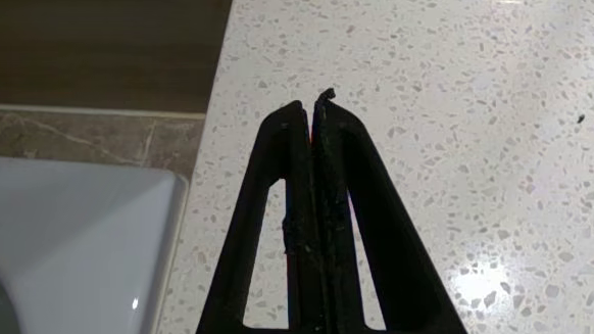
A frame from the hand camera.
Q: Is distance camera to point [397, 122] smaller than 80 cm? Yes or no?
A: yes
Q: Which would the camera see as farther away: point [375, 94] or point [182, 324]?
A: Point [375, 94] lies farther out.
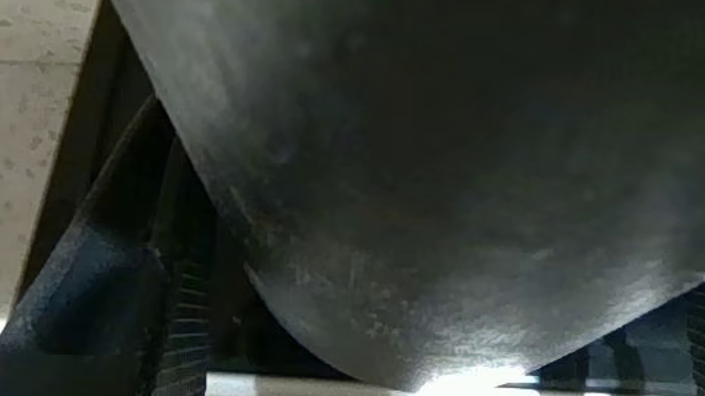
Q: Is distance camera to point [27, 158] smaller than 15 cm? Yes or no?
A: no
Q: Which would the camera see as farther away: point [146, 380] or point [28, 5]?
A: Point [28, 5] lies farther out.
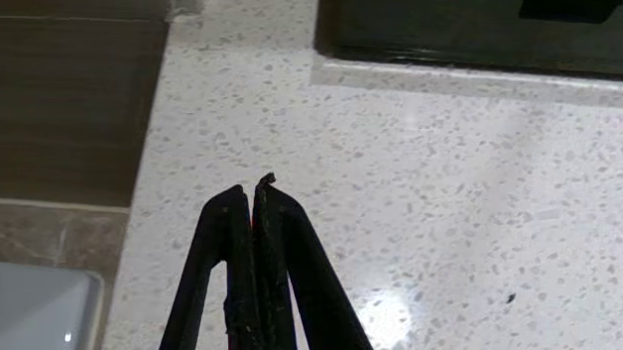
Q: Is distance camera to point [178, 58] smaller than 30 cm? Yes or no?
A: no
Q: Which would the camera see as farther away: point [133, 281] or point [344, 157]?
A: Point [344, 157] lies farther out.
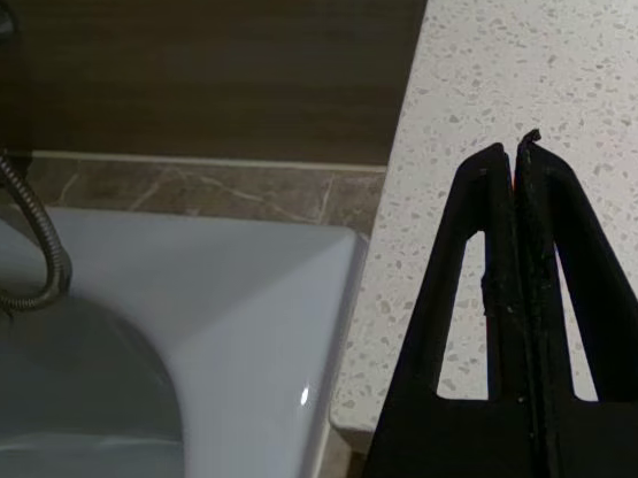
Q: Is distance camera to point [52, 461] smaller than 200 cm? Yes or no?
A: yes
Q: Which would the camera see as farther away: point [124, 207] or point [384, 43]?
A: Point [124, 207] lies farther out.
